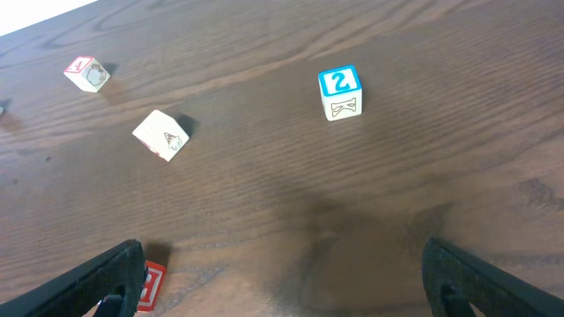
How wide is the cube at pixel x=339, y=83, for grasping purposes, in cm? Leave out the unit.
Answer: 3.0
